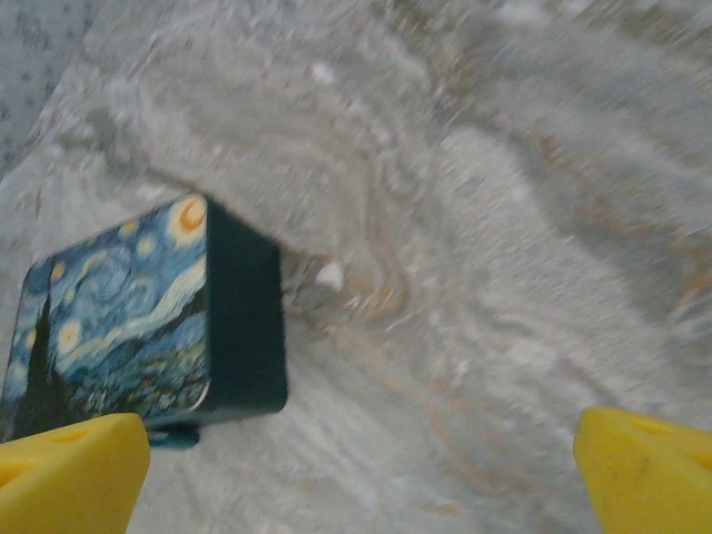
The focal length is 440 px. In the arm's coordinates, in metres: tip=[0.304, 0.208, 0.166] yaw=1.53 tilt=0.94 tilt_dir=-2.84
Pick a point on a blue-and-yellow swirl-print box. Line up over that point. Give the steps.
Blue-and-yellow swirl-print box: at (151, 319)
Spot straight below the gripper: (488, 445)
Error right in the picture ≈ -0.161 m
Error up in the picture ≈ 0.067 m
Picture right, in the arm's axes = (cos(yaw), sin(yaw)) = (cos(1.53), sin(1.53)) = (0.041, 0.999)
Picture up, in the arm's axes = (-sin(yaw), cos(yaw)) = (-0.999, 0.041)
Move = error right × picture right + error up × picture up = -0.161 × (0.041, 0.999) + 0.067 × (-0.999, 0.041) = (-0.074, -0.158) m
New position = tip + move = (0.304, 0.208) + (-0.074, -0.158) = (0.230, 0.050) m
Length of the move = √((-0.074)² + (-0.158)²) = 0.174 m
Lined up before the move (within 0.02 m)? 0.174 ≥ 0.02, so no
